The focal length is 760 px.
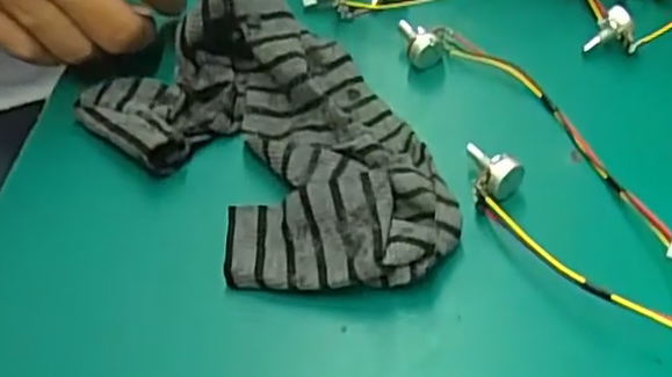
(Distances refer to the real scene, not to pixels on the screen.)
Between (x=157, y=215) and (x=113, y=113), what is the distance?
4.8 centimetres

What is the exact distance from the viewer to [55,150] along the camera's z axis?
34.9 cm

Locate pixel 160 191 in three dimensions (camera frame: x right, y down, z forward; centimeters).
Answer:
(-7.0, 0.1, 31.4)

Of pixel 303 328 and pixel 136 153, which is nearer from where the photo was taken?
pixel 303 328

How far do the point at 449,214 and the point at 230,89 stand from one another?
4.37 inches

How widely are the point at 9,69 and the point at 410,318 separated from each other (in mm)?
328

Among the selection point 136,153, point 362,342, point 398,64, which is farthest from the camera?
point 398,64

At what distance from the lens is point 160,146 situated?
11.99 inches

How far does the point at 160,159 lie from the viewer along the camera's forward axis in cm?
30.9

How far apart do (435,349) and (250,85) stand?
14.4 cm

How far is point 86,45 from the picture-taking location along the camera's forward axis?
332mm

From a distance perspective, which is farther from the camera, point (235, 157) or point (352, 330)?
point (235, 157)

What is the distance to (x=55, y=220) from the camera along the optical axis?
1.136ft

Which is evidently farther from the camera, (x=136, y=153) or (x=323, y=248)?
(x=136, y=153)

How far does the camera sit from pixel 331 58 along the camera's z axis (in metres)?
0.338

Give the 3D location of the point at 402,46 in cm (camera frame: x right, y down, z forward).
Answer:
(3.2, -6.8, 35.8)

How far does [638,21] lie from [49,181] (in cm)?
29.4

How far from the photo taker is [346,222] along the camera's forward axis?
0.874 feet

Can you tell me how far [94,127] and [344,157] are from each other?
0.109 metres

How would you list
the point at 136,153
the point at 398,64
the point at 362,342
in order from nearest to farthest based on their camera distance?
the point at 362,342, the point at 136,153, the point at 398,64

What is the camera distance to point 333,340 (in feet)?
0.859

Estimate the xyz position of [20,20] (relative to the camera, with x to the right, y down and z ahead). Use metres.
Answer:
(-0.129, -0.069, 0.324)

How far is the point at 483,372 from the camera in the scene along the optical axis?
0.247m
